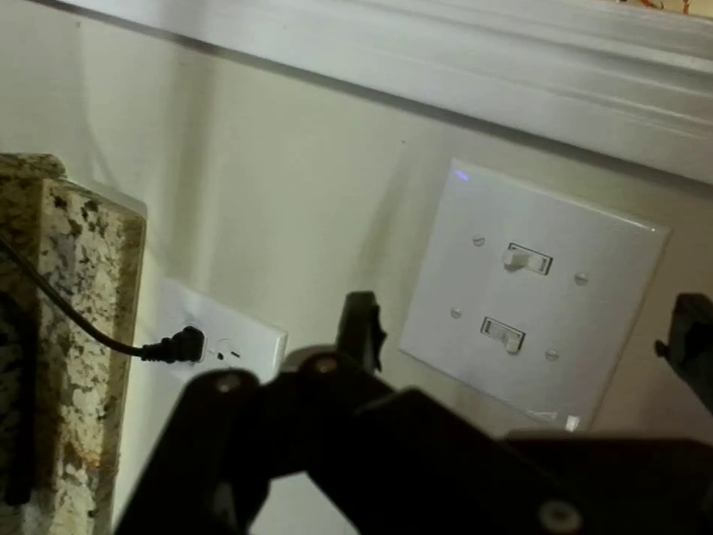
**What's the white wall plate's width?**
The white wall plate: about 12.1 centimeters.

**For this image, determine the depth of the white wall plate.**
About 30.5 centimeters from the camera.

